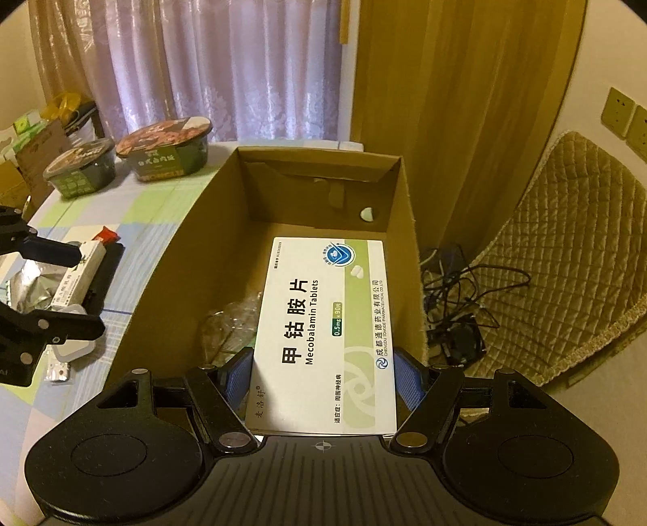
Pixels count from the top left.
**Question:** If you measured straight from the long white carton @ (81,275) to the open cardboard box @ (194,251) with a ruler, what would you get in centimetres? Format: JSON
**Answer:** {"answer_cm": 21.2}

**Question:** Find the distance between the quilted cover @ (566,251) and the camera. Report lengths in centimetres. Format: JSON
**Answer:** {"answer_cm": 44.6}

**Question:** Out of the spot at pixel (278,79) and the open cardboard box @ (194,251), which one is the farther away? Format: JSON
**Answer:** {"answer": "spot at pixel (278,79)"}

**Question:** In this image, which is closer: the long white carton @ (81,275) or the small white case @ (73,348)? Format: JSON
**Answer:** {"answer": "small white case"}

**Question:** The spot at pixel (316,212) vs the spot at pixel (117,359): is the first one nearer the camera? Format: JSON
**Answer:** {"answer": false}

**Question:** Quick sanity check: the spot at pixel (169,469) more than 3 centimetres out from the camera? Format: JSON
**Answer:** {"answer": true}

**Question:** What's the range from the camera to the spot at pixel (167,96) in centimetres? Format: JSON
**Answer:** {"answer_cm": 115.2}

